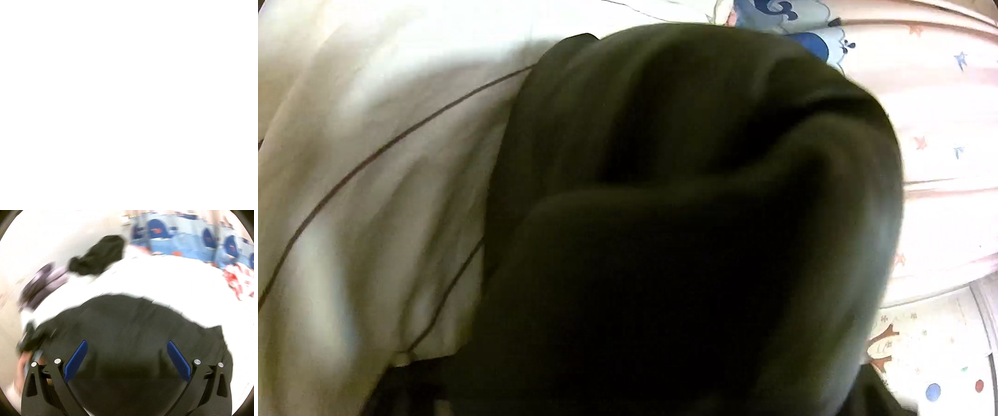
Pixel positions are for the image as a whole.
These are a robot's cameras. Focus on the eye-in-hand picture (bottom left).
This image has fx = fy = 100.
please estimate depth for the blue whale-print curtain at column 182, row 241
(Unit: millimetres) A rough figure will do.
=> It's roughly 601 mm from the lens.
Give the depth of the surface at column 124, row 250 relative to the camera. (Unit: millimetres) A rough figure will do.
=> About 712 mm.
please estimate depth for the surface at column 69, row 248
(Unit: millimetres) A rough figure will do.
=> About 701 mm from the camera.
